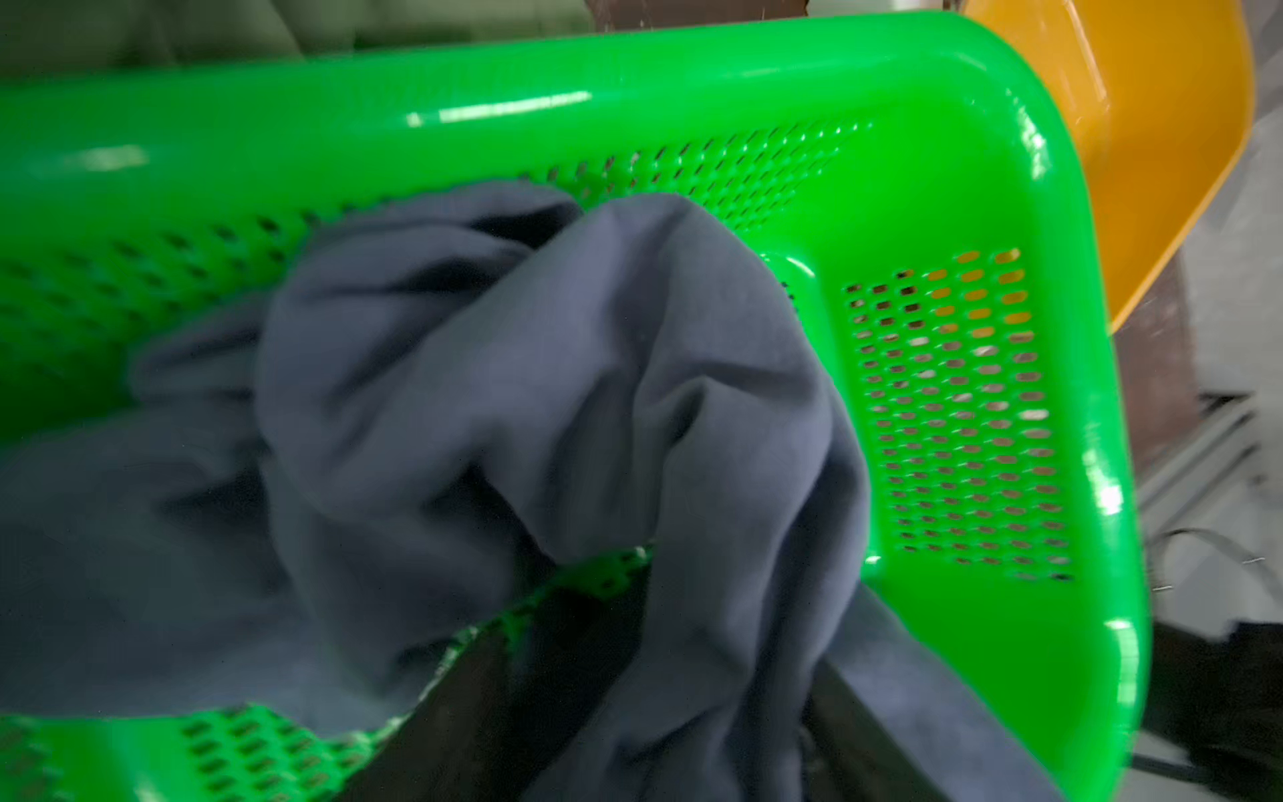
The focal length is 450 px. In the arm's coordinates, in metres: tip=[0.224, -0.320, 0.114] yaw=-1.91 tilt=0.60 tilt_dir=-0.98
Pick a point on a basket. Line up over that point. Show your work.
Basket: at (871, 140)
Going straight down, the gripper lands at: (638, 653)
Gap right in the picture: about 0.096 m
Gap up in the picture: about 0.134 m
Picture right, in the arm's axes = (cos(yaw), sin(yaw)) = (cos(-1.91), sin(-1.91)) = (-0.333, -0.943)
Picture up, in the arm's axes = (-sin(yaw), cos(yaw)) = (0.943, -0.333)
Move = gap right * picture right + gap up * picture up = 0.096 * (-0.333, -0.943) + 0.134 * (0.943, -0.333) = (0.094, -0.135) m
Target = tip + move = (0.224, -0.320) + (0.094, -0.135) = (0.318, -0.455) m
Distance to move = sqrt(0.094^2 + (-0.135)^2) = 0.165 m
Lined up before moving (within 0.02 m)? 0.165 >= 0.02, so no
